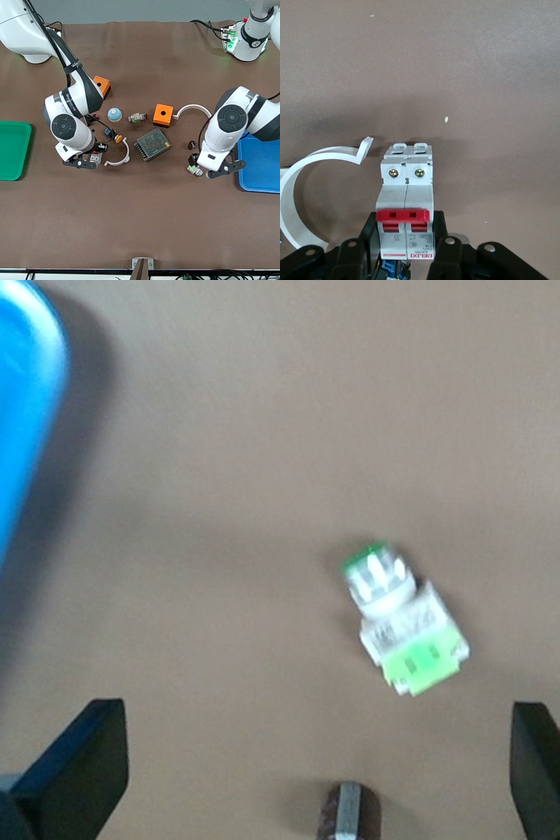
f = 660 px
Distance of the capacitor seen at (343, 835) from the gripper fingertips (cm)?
14.0 centimeters
